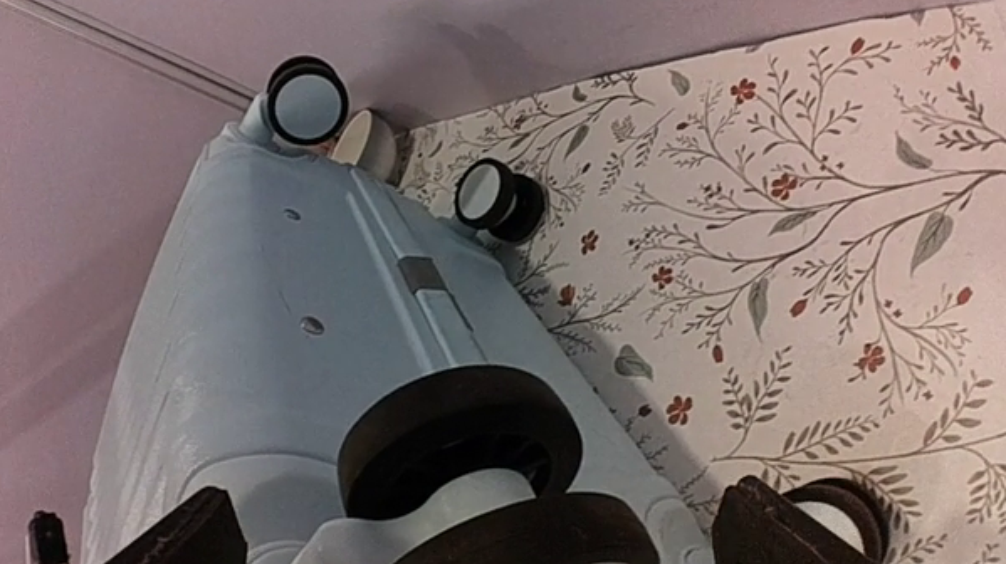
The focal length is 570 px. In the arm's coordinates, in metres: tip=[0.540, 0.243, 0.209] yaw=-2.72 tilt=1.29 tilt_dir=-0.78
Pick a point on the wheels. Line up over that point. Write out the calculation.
Wheels: pixel (469, 452)
Where the gripper would land: (841, 521)
Gap right in the picture ≈ -0.007 m
Gap up in the picture ≈ 0.015 m
Picture right, in the arm's axes = (cos(yaw), sin(yaw)) = (cos(-2.72), sin(-2.72)) = (-0.912, -0.409)
Picture up, in the arm's axes = (-sin(yaw), cos(yaw)) = (0.409, -0.912)
Move = gap right * picture right + gap up * picture up = -0.007 * (-0.912, -0.409) + 0.015 * (0.409, -0.912) = (0.013, -0.011) m
New position = tip + move = (0.540, 0.243) + (0.013, -0.011) = (0.553, 0.232) m
Length of the move = sqrt(0.013^2 + (-0.011)^2) = 0.017 m
Lined up already (within 0.02 m)? 0.017 < 0.02, so yes
